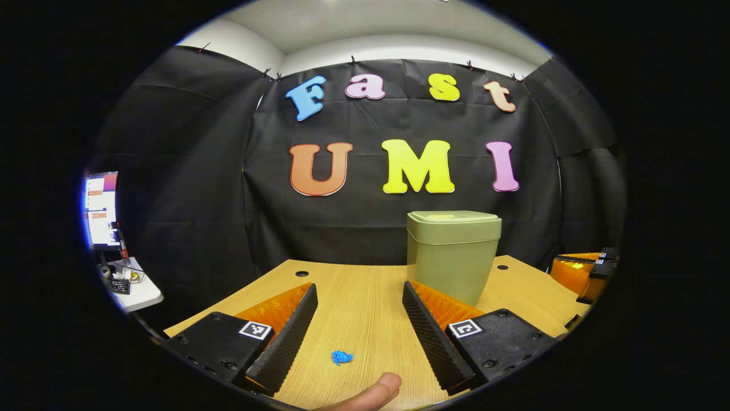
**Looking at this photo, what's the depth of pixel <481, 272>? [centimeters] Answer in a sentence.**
Seen from the camera, pixel <481, 272> lies at a depth of 28.0 cm.

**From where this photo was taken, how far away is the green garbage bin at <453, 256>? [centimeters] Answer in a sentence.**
The green garbage bin at <453, 256> is at a depth of 28.5 cm.

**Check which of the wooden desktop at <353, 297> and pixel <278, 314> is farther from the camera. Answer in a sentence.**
Measured from the camera, the farther of the wooden desktop at <353, 297> and pixel <278, 314> is the wooden desktop at <353, 297>.

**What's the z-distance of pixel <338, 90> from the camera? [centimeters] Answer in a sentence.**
From where the picture was taken, pixel <338, 90> is about 77.8 cm away.

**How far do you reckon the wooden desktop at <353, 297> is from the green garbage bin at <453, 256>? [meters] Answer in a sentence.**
distance from the wooden desktop at <353, 297> to the green garbage bin at <453, 256> is roughly 0.318 m

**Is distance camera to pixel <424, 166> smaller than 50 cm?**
nope

